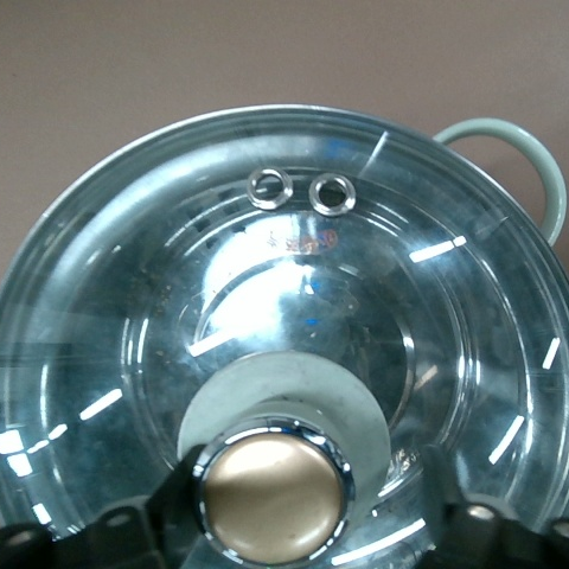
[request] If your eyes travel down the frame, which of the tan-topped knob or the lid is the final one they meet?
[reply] The tan-topped knob
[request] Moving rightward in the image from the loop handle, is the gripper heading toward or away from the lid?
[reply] Away from
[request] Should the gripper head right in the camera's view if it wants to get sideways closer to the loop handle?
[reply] Yes
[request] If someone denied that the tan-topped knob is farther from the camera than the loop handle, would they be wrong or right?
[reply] Right
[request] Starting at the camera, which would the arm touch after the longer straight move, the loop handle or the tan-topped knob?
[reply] The loop handle
